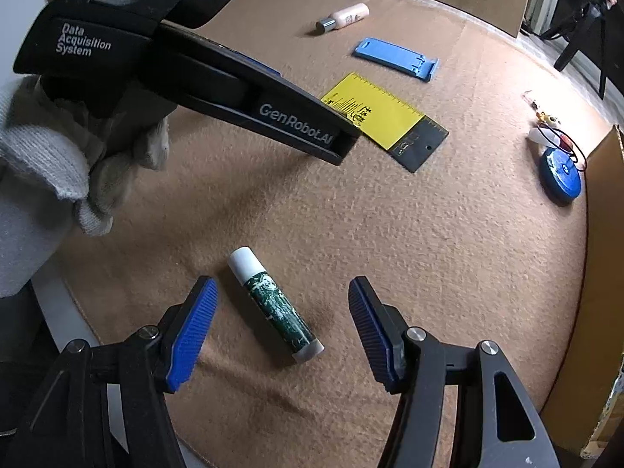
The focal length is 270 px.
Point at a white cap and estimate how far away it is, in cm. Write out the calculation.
Position in the image: (246, 264)
Edges: (233, 272), (255, 257)
Span in the image = √((255 − 233)² + (272 − 257)²) = 27 px
Real span ≈ 1.5 cm
Distance = focal length × real span / span in the image = 270 × 1.5 / 27 = 15.0 cm
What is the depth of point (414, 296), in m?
0.129
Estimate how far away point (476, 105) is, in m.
0.170
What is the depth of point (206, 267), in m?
0.158
